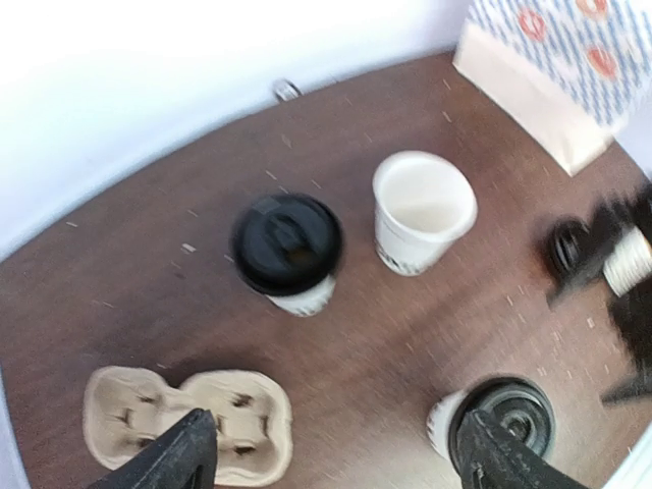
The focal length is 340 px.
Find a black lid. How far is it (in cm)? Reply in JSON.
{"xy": [286, 243], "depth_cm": 25.4}
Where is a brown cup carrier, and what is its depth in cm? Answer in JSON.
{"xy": [132, 406], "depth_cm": 30.4}
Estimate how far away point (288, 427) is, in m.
0.305
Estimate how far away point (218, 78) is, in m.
0.439
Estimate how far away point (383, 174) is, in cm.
29.2
